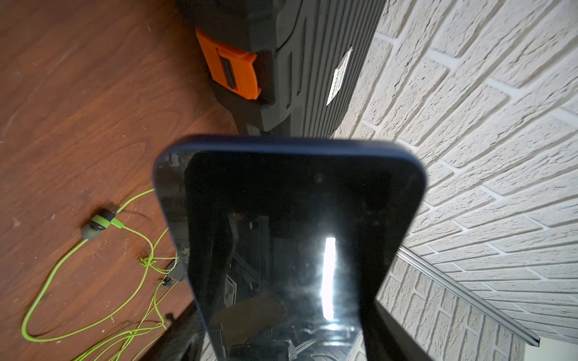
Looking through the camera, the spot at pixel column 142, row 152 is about 17.6 centimeters away.
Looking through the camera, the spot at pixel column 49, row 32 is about 10.0 centimeters away.
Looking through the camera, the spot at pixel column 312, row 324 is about 8.3 centimeters away.
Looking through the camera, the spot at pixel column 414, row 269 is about 72.4 centimeters away.
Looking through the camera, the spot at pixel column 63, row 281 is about 17.4 centimeters away.
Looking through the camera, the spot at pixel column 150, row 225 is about 23.1 centimeters away.
